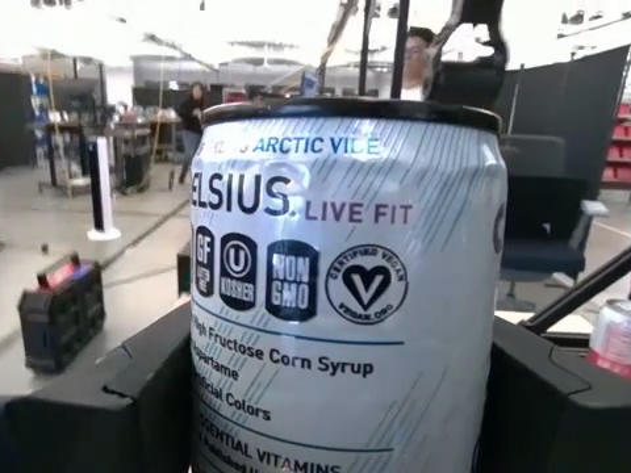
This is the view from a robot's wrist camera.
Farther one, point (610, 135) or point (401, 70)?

Point (610, 135).

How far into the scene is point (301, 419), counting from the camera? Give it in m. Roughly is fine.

0.06 m.

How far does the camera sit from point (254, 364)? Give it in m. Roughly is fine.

0.06 m.

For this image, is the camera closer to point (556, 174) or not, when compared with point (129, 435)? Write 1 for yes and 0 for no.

0

